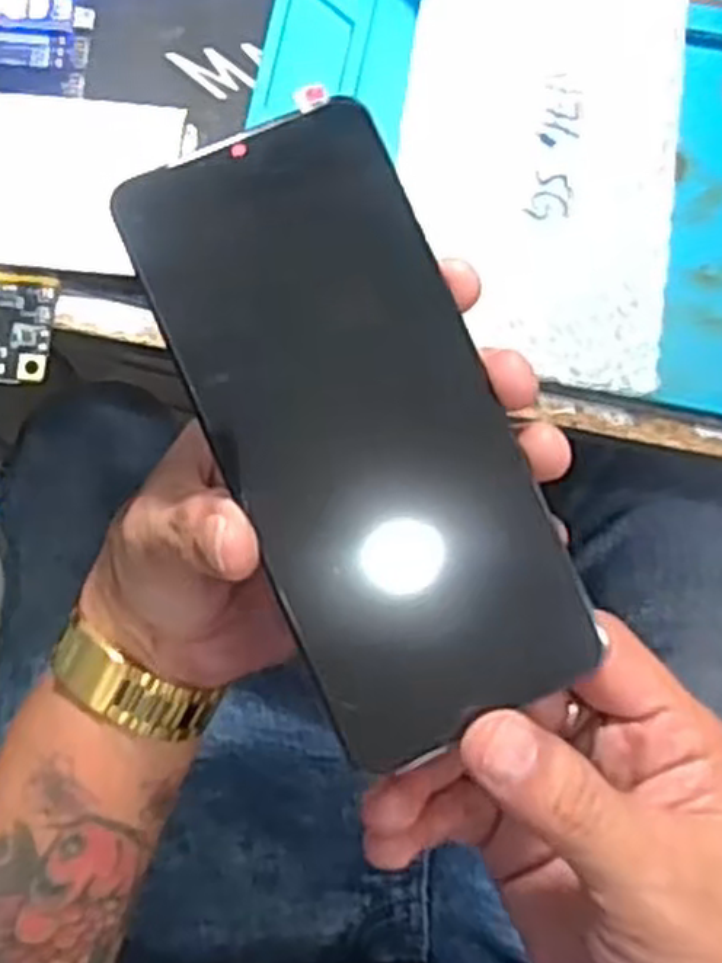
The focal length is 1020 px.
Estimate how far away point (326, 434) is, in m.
0.25
